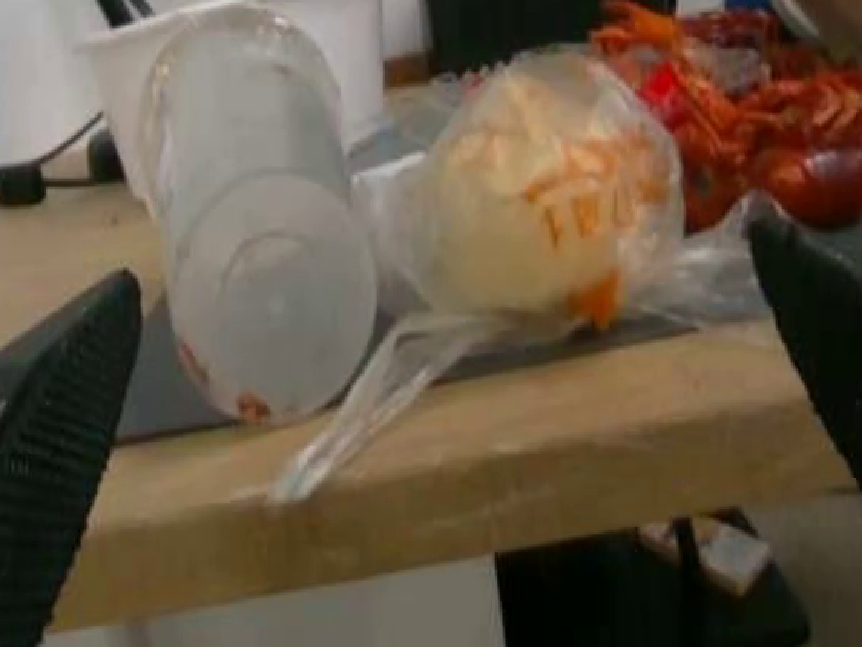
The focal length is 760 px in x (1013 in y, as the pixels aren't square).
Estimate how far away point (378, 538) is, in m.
0.184
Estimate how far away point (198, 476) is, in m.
0.197
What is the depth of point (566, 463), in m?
0.180
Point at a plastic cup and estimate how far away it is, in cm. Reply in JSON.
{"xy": [241, 160], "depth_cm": 20.3}
